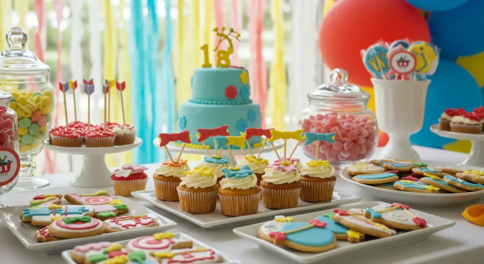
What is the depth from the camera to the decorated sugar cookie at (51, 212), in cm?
166.2
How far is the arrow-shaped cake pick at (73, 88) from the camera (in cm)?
203.1
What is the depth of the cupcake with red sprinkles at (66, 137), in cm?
198.7
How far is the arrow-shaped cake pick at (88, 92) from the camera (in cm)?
205.9
